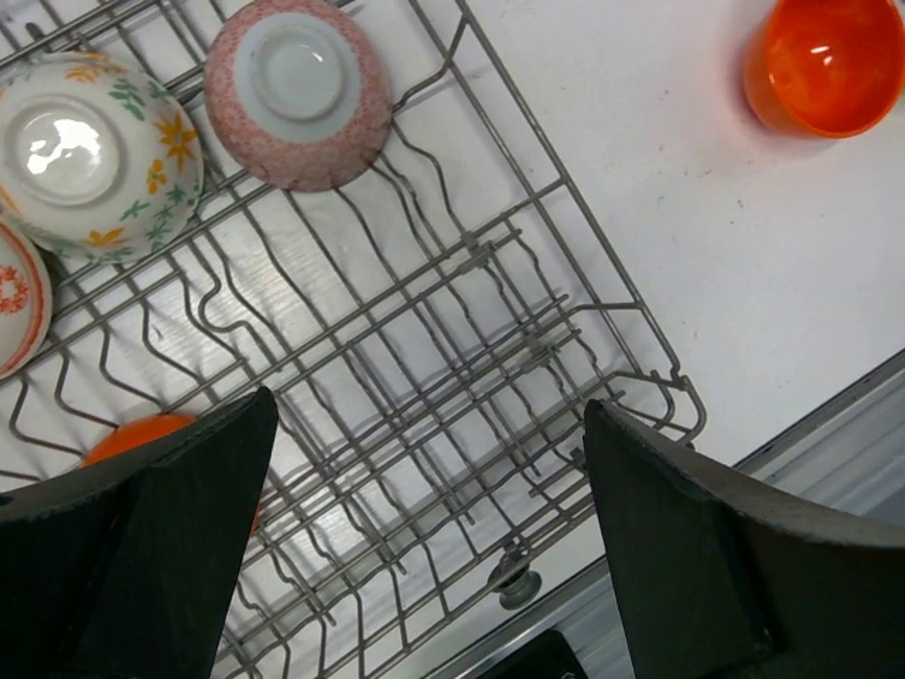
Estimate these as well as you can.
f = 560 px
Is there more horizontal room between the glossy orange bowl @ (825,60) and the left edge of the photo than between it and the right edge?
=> Yes
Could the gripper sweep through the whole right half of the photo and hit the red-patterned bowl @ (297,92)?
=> No
